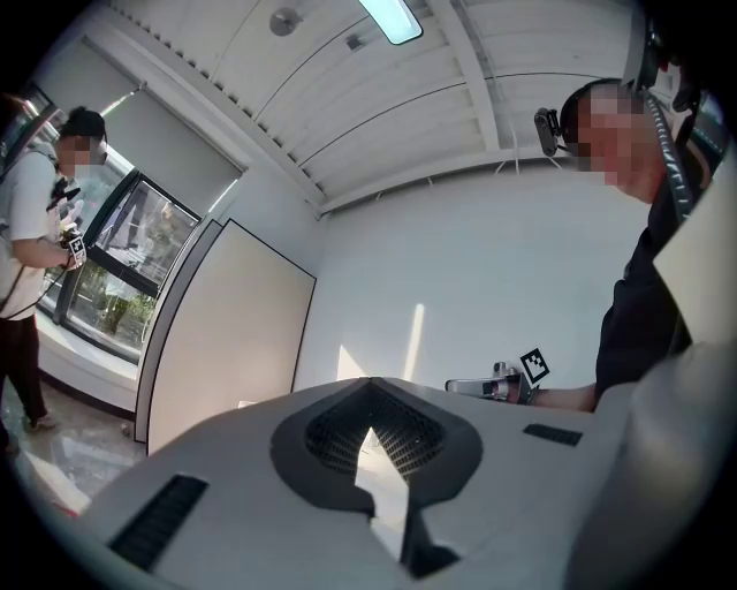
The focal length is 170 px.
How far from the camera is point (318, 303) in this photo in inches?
58.40

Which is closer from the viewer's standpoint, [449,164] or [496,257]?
[496,257]

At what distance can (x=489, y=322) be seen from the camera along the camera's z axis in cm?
73.6

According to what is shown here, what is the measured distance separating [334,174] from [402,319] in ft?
5.940

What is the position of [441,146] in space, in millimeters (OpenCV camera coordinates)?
(641, -1276, 1182)

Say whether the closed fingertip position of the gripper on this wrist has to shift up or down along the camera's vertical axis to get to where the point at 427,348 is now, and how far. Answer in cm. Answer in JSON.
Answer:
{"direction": "down", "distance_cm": 23.0}

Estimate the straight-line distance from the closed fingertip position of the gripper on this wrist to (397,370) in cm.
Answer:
85.8

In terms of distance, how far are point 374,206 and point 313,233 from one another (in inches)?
33.10

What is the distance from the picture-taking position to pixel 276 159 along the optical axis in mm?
1513

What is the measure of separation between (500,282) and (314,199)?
2157 mm

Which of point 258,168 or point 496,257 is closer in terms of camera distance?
point 496,257

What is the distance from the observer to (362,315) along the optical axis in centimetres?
117.2

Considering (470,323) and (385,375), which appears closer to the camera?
(470,323)

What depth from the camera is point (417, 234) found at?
4.061ft

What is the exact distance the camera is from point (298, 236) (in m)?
1.896

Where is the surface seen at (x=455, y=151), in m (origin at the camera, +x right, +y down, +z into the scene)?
(0.734, -1.192, 1.128)

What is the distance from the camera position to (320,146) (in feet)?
4.792

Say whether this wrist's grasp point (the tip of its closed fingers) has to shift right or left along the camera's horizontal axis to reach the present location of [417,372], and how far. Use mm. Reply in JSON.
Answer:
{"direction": "right", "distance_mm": 242}

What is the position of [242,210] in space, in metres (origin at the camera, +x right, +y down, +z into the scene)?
(-1.208, -0.804, 1.373)

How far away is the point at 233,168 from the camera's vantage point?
4.493 feet

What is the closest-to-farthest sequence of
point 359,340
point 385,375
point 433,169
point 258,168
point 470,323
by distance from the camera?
1. point 470,323
2. point 385,375
3. point 359,340
4. point 433,169
5. point 258,168

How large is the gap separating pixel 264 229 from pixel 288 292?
0.773 m

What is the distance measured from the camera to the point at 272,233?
1.637 m

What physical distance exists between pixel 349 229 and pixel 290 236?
67.6cm

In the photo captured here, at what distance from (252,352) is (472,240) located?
161.2 centimetres

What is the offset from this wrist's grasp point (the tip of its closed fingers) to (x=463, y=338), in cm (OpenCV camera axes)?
(45.9, 16.5, 66.6)

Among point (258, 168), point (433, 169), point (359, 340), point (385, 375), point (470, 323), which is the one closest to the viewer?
point (470, 323)
